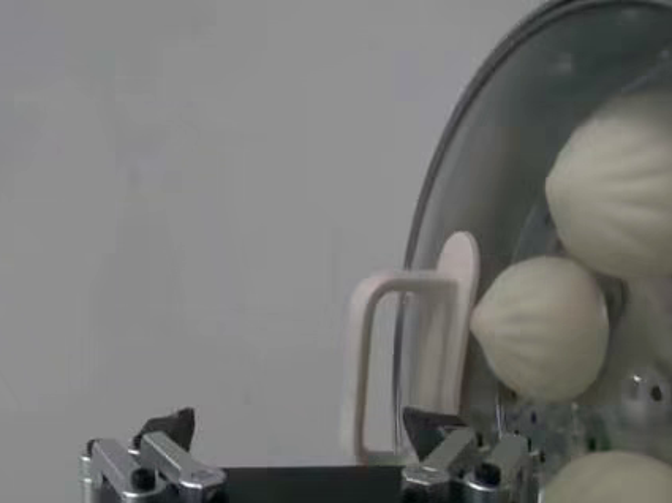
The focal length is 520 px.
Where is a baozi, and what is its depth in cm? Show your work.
Pixel: (652, 170)
Endpoints: (649, 92), (649, 276)
Size in the image = 276 − 92 = 184 px
Physical size ≈ 7.0 cm
Depth = focal length × physical size ÷ size in the image = 520 × 7.0 ÷ 184 = 19.8 cm
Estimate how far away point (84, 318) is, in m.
0.542
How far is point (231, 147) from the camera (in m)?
0.535
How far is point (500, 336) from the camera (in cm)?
27.2
